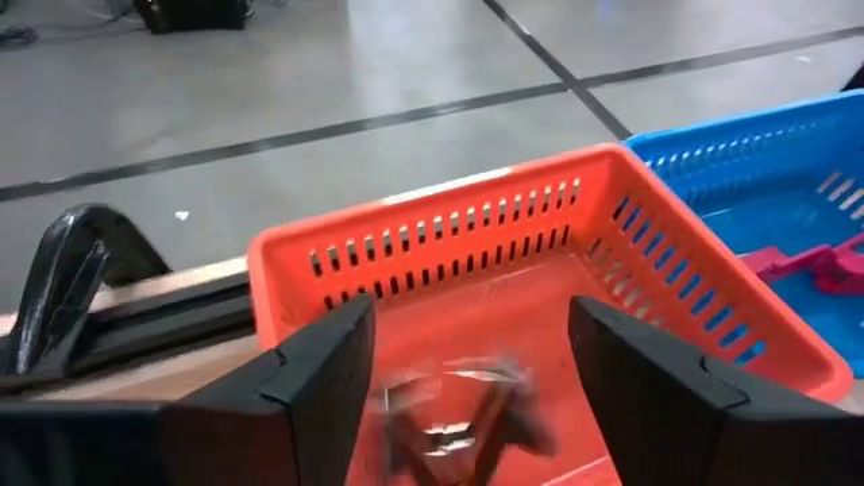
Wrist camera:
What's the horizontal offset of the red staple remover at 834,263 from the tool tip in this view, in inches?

6.8 in right

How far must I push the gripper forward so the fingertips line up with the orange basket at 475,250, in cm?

~7.9 cm

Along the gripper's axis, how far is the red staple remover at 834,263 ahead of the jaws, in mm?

~88 mm

